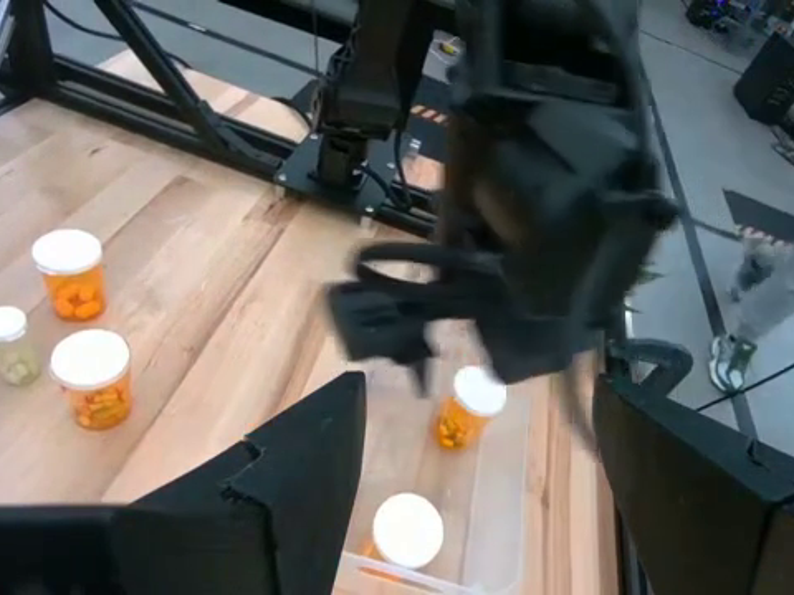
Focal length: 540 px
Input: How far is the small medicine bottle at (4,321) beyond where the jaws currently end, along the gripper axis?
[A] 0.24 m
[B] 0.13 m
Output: [A]
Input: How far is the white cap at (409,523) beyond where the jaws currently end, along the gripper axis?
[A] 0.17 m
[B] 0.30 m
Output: [A]
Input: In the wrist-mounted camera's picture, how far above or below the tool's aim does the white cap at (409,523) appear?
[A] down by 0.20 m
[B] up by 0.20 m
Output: [A]
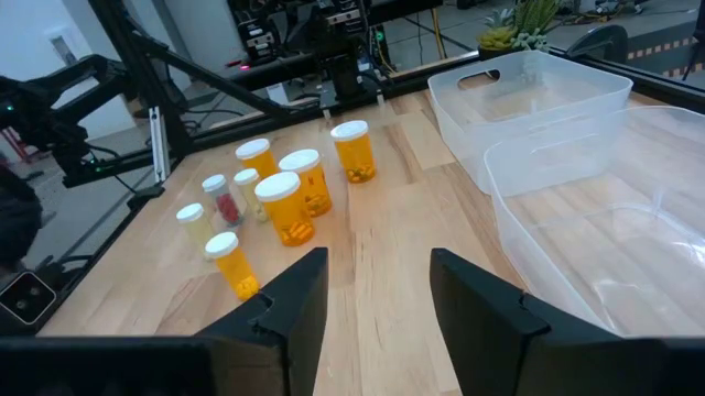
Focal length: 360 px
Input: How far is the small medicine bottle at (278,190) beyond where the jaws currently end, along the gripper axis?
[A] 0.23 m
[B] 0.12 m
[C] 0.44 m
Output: [A]
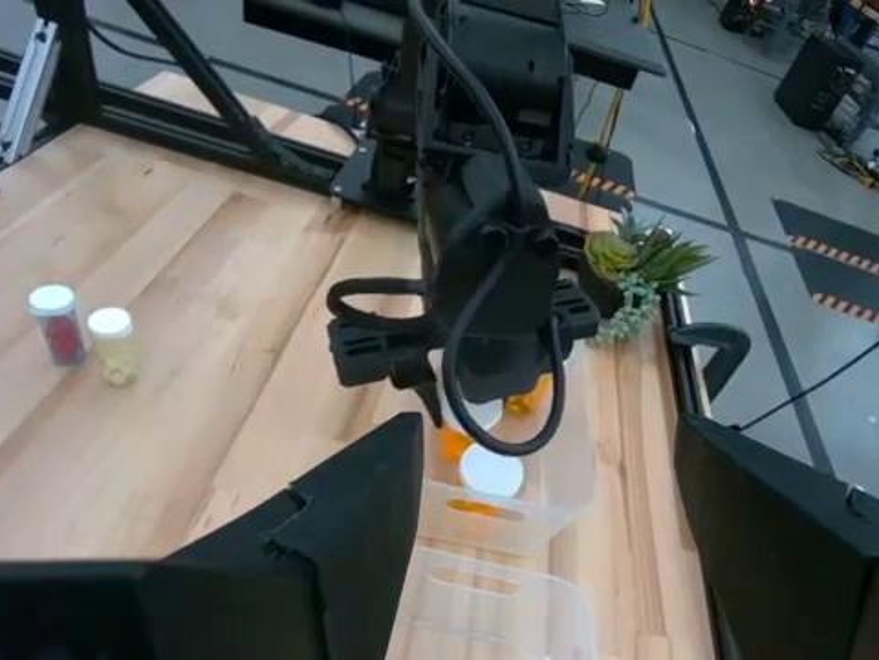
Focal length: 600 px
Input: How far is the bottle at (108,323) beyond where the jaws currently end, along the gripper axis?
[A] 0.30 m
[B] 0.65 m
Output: [A]
